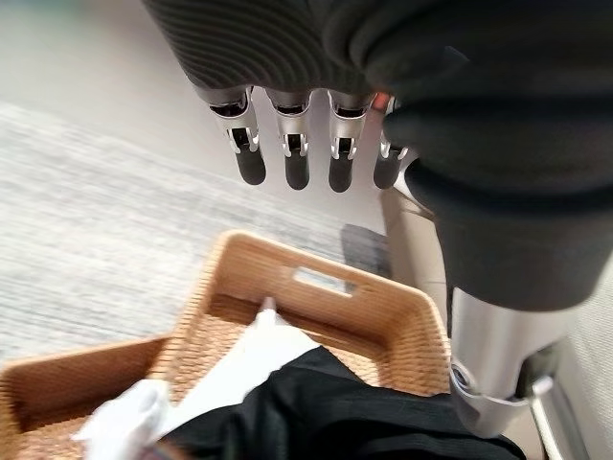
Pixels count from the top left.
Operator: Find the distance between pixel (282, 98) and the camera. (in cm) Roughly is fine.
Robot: ~13 centimeters
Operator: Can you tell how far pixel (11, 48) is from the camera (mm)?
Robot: ~867 millimeters
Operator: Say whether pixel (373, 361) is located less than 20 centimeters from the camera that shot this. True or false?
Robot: false
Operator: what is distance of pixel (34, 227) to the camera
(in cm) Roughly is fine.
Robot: ~52 centimeters
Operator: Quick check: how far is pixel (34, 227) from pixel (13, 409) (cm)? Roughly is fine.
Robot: ~34 centimeters
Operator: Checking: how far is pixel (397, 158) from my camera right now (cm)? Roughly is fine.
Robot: ~15 centimeters
